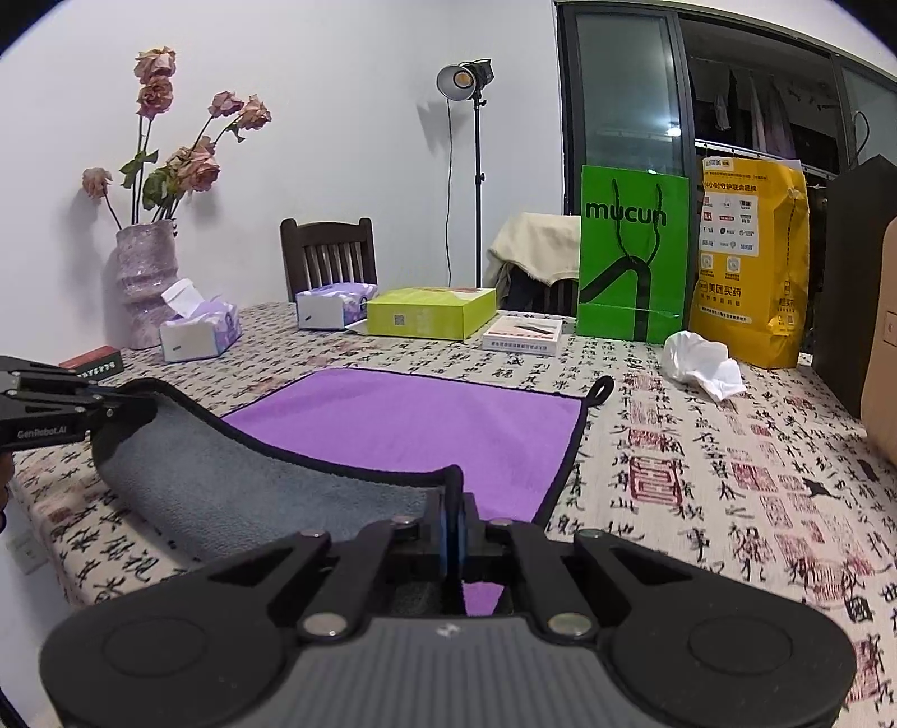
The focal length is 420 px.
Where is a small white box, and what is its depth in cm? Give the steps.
Position in the image: (515, 335)
Endpoints: (484, 332), (559, 338)
Size in pixels = sqrt((559 - 484)^2 + (338 - 332)^2) = 75 px
True size ≈ 9.9 cm
Depth = focal length * true size / size in pixels = 420 * 9.9 / 75 = 55.4 cm
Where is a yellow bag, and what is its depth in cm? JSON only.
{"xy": [749, 302], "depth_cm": 48.8}
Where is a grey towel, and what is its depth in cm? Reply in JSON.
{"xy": [219, 491], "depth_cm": 18.0}
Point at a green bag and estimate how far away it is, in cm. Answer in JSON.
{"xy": [633, 228], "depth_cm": 55.1}
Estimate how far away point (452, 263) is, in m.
1.923
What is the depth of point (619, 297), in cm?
60.0
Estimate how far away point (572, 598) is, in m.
0.061
